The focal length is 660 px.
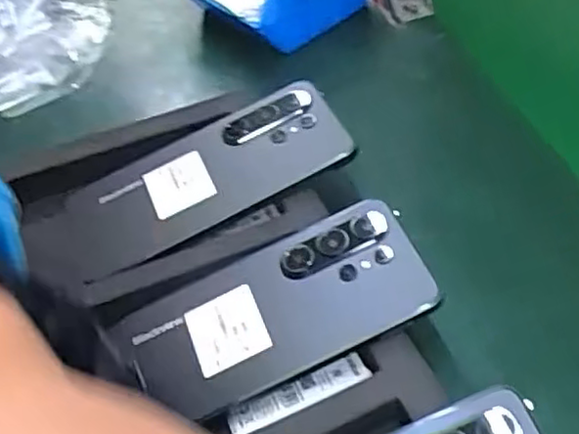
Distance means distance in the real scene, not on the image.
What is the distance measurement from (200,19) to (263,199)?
0.27 metres

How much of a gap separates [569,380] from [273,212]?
18.8 cm

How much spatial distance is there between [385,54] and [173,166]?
8.30 inches

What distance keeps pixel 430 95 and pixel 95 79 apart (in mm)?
259

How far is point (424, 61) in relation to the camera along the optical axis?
51.4 cm

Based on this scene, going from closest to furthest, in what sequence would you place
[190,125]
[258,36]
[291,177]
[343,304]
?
[343,304], [291,177], [190,125], [258,36]

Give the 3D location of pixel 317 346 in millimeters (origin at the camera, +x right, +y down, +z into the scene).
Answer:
(14, 62, 317)

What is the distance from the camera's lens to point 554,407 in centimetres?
32.0

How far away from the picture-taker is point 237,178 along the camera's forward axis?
40.1cm

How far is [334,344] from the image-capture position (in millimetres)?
313

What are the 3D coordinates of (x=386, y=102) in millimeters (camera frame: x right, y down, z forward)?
(73, -85, 490)

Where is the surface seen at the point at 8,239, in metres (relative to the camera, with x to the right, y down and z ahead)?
(-0.089, 0.008, 0.228)

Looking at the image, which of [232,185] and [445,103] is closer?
[232,185]

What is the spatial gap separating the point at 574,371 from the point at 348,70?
290 mm

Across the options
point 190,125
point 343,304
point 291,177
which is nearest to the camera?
point 343,304

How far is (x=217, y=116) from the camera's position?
1.447ft

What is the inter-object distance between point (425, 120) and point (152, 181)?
0.19 metres

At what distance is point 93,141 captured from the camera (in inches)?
17.85

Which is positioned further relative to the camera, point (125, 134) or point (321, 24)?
point (321, 24)

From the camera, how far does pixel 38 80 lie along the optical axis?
54.5 centimetres

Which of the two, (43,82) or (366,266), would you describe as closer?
(366,266)

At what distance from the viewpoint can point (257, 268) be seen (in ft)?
1.16

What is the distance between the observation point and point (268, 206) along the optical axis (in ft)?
1.27
